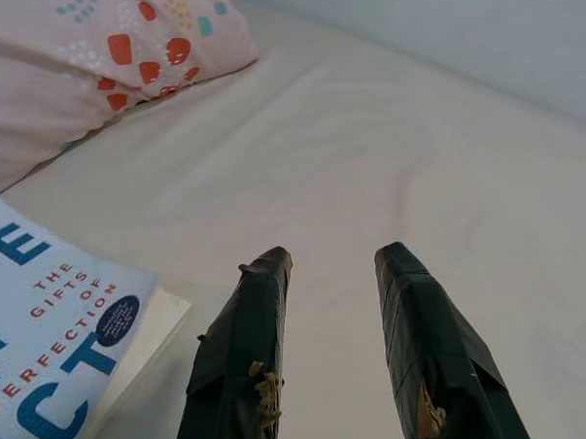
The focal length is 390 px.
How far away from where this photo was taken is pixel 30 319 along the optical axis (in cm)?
25.1

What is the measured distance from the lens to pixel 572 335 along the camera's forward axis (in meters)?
0.314

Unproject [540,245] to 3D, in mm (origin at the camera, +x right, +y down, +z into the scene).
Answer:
(246, 25, 394)

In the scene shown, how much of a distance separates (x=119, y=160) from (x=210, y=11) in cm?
24.6

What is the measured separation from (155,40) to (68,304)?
1.028 feet

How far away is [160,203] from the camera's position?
0.358m

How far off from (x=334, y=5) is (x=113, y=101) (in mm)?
592

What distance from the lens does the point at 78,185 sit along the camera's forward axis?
36.1 cm

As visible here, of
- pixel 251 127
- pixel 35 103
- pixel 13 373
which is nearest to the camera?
pixel 13 373

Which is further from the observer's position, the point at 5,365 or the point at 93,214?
the point at 93,214

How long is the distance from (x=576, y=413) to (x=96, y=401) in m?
0.304

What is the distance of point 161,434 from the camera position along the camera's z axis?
0.718 feet

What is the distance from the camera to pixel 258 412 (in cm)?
6.5

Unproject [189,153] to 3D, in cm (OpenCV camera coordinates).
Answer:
(-11.2, -7.1, 42.6)

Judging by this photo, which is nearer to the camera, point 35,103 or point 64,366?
point 64,366

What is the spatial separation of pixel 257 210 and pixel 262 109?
0.667 ft

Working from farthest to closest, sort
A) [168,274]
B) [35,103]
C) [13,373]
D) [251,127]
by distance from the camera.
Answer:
[251,127], [35,103], [168,274], [13,373]

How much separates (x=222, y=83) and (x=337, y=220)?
0.992ft

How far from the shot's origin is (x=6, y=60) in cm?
31.8

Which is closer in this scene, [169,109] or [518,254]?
[518,254]

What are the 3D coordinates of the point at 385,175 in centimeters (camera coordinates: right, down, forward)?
(10.4, -5.0, 44.7)

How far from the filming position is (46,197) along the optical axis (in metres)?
0.343

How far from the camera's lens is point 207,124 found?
47.4 centimetres
